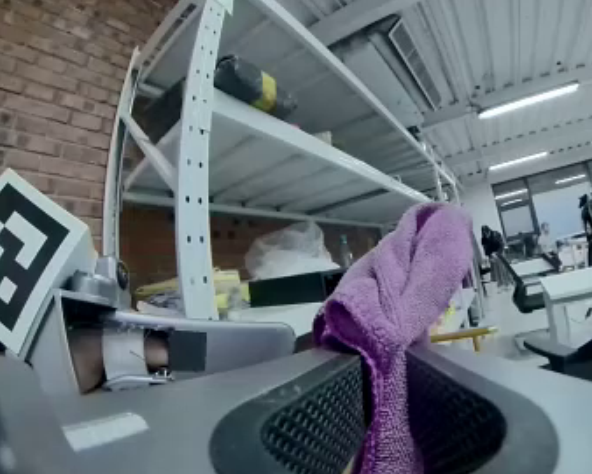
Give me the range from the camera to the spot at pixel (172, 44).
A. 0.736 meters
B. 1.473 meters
A
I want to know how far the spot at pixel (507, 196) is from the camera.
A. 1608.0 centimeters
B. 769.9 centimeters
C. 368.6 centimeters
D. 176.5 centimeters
C
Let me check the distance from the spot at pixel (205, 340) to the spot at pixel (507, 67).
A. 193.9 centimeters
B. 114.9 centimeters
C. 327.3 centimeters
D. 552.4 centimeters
C
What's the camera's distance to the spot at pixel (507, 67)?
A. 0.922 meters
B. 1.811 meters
B
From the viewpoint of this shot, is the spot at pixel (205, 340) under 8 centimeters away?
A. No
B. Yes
A
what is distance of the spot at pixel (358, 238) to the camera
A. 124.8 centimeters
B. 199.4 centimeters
B
